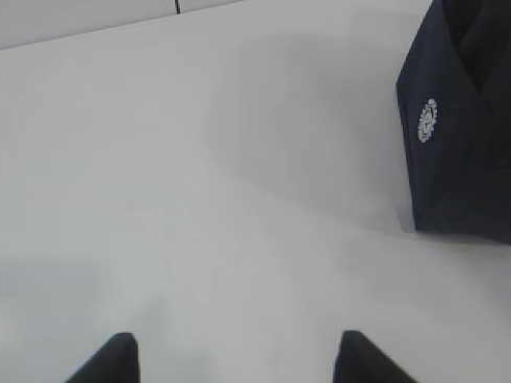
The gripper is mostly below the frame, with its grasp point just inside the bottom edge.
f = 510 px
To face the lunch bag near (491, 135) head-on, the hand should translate 0.174 meters right and 0.009 meters up.
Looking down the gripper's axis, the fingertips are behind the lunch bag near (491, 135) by 0.246 meters.
